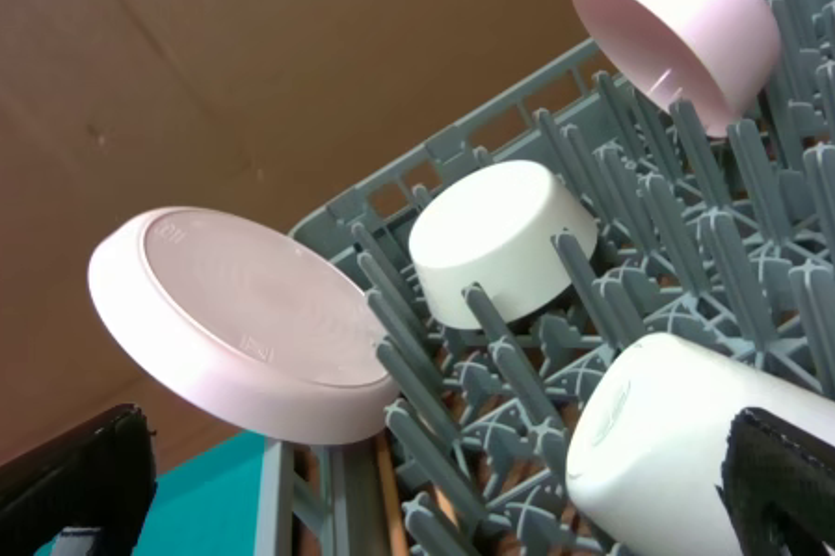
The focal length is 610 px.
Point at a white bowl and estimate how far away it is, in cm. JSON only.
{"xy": [233, 313], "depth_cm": 29.3}
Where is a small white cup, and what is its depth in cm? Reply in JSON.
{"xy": [672, 8], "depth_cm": 27.8}
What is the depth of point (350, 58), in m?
0.575
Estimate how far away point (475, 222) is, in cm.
35.6
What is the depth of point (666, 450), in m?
0.148
